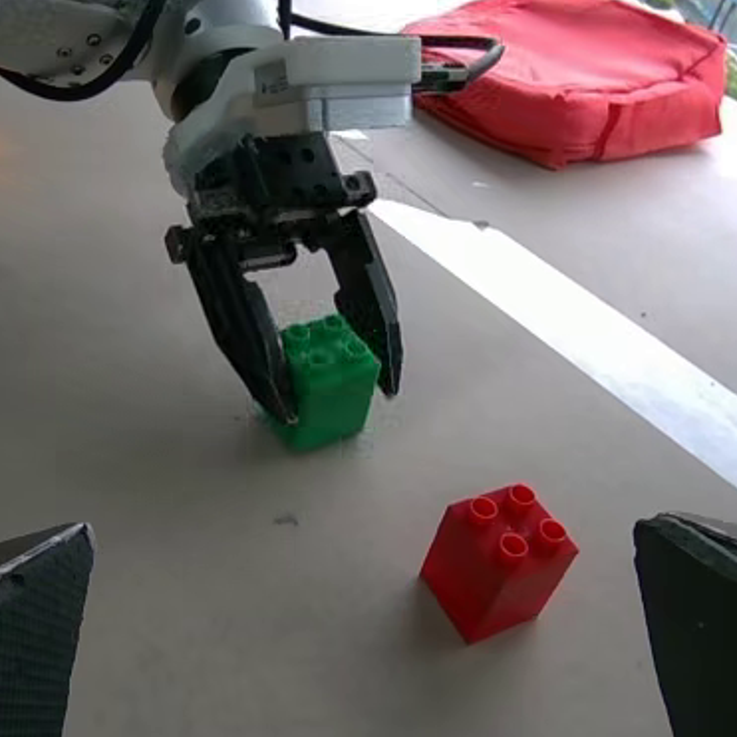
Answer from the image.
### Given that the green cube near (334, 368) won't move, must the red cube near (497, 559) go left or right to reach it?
left

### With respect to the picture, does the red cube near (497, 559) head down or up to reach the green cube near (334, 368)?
up

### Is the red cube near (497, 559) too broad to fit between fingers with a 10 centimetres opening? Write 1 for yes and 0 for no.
0

